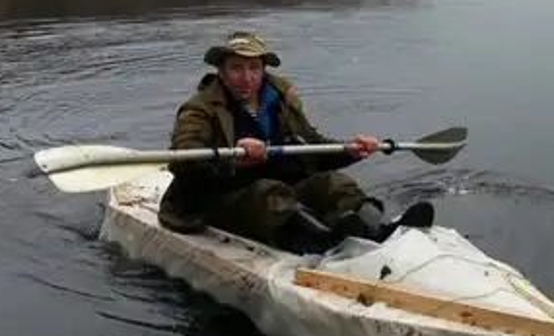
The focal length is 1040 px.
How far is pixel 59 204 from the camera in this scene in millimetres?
11408

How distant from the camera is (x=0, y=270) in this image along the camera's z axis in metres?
9.36

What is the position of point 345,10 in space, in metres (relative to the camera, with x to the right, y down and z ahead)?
(2.15, -4.99, 32.73)

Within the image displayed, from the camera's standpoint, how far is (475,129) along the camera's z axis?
14.1m

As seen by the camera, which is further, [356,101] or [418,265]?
[356,101]

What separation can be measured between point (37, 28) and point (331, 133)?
612 inches

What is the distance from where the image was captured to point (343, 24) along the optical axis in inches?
1114

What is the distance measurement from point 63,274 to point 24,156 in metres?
4.77

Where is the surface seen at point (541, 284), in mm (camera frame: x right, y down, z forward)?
(2128, 945, 8270)

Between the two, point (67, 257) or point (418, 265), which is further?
point (67, 257)

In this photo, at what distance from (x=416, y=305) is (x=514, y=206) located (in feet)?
14.8

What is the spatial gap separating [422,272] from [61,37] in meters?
20.7

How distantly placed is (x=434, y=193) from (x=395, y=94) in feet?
20.3

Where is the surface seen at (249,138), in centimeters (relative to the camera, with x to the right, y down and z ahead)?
(-20, -22, 770)

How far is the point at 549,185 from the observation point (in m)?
11.1

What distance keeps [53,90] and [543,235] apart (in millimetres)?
10931

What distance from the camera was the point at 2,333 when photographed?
26.1ft

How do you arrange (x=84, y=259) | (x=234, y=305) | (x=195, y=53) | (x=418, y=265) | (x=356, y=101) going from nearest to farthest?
(x=418, y=265)
(x=234, y=305)
(x=84, y=259)
(x=356, y=101)
(x=195, y=53)

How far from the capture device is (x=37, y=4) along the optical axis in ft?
118

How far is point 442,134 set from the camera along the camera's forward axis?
919 centimetres

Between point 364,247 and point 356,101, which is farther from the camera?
point 356,101

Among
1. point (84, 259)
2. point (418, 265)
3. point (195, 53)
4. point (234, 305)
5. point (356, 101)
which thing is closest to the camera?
point (418, 265)

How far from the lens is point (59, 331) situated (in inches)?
312
